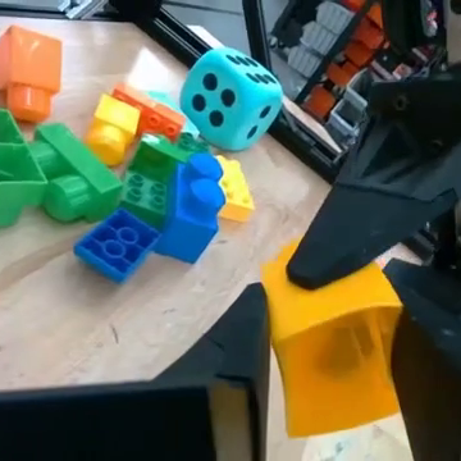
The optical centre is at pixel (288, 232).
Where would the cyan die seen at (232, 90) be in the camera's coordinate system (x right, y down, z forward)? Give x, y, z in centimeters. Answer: (-5.6, -13.8, 40.1)
